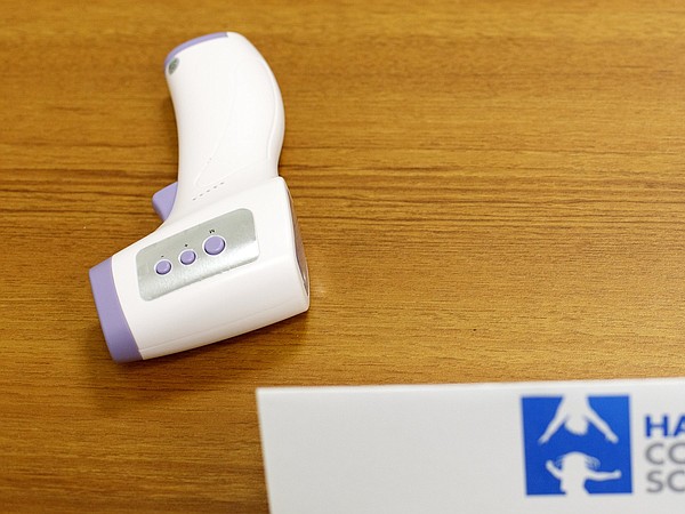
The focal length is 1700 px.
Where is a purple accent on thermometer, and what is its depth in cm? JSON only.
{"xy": [112, 314], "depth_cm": 79.0}
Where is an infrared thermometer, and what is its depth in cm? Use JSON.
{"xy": [210, 215], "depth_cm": 81.5}
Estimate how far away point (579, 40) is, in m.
0.958
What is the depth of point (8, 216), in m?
0.877
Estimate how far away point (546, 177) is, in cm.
87.9
